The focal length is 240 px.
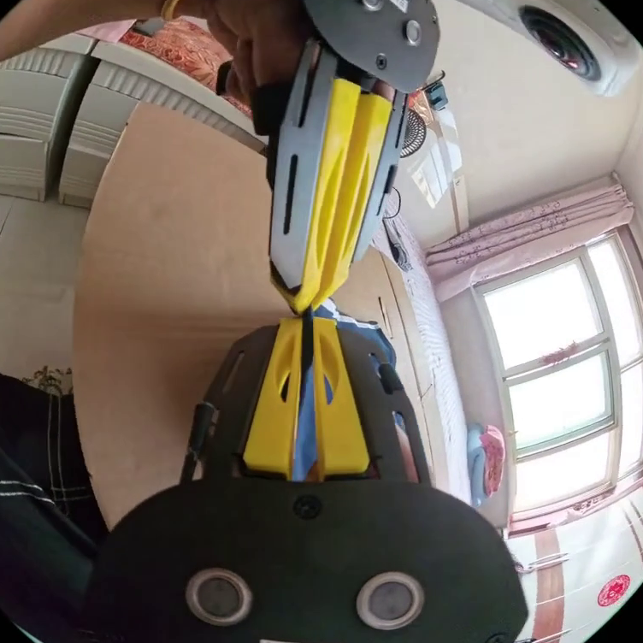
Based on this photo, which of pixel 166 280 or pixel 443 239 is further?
pixel 443 239

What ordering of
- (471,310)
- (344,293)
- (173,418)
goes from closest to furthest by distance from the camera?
1. (173,418)
2. (344,293)
3. (471,310)

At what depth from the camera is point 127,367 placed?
0.235 m

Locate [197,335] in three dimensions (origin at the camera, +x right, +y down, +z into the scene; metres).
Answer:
(-0.184, 0.020, 0.329)

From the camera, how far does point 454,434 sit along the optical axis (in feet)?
7.109

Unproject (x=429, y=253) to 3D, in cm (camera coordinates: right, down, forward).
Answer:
(185.1, -115.8, 381.1)

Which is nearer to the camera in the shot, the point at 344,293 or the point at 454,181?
the point at 344,293

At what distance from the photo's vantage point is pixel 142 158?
0.304 meters

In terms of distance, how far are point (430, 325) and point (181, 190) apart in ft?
8.486

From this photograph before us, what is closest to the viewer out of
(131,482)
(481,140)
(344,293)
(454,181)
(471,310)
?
(131,482)

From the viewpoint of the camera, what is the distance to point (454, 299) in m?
3.750

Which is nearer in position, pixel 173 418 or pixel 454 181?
pixel 173 418

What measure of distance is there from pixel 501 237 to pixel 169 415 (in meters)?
4.521

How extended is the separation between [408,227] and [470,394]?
9.237 feet

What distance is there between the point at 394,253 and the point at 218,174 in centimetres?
158.3

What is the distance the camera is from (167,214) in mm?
333

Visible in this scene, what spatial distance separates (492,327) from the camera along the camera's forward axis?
372.7 cm

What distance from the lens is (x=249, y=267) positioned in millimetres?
465

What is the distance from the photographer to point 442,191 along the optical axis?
8.247 feet

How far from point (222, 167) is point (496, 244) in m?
4.237

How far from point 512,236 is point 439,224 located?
134.2 cm

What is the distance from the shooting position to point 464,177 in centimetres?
239.4

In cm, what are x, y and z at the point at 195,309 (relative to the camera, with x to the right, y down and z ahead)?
(-19.3, -2.0, 33.9)
